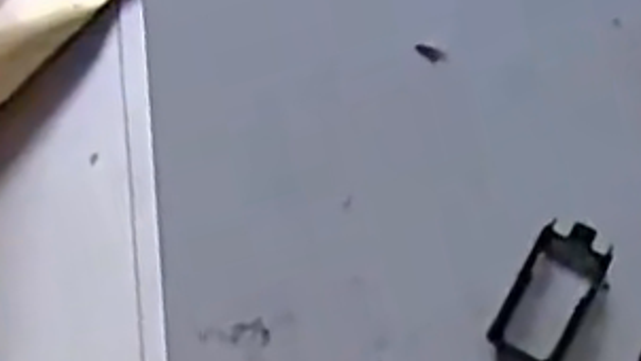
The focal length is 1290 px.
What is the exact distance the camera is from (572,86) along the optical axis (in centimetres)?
41.6

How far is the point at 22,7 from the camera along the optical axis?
3.465 ft

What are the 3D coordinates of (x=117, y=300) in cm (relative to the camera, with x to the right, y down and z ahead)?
(-16.3, 9.7, 103.4)

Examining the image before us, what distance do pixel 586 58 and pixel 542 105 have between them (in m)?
0.023

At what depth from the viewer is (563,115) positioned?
0.411 m

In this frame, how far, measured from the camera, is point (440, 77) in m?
0.421

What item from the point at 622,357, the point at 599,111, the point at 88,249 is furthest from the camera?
the point at 88,249

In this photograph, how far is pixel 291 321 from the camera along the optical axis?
38.5 cm

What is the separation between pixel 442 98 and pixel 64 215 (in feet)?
2.176

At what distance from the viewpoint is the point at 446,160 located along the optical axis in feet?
1.332

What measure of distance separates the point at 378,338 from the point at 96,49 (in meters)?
0.708

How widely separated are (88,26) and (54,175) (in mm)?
127

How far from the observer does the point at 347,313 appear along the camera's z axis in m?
0.384

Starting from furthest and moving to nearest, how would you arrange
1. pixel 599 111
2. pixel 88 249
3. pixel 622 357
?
pixel 88 249
pixel 599 111
pixel 622 357

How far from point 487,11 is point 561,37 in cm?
2.6

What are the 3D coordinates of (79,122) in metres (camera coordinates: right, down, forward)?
(-0.194, -0.047, 1.034)

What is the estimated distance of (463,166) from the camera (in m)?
0.404

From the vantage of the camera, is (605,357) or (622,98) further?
(622,98)

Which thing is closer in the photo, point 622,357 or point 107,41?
point 622,357

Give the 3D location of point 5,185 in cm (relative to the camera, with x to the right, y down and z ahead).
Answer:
(-24.9, 0.4, 101.4)

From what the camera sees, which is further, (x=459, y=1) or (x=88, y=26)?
(x=88, y=26)

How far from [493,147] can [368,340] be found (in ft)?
0.249

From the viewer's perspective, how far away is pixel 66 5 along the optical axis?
107.0 cm
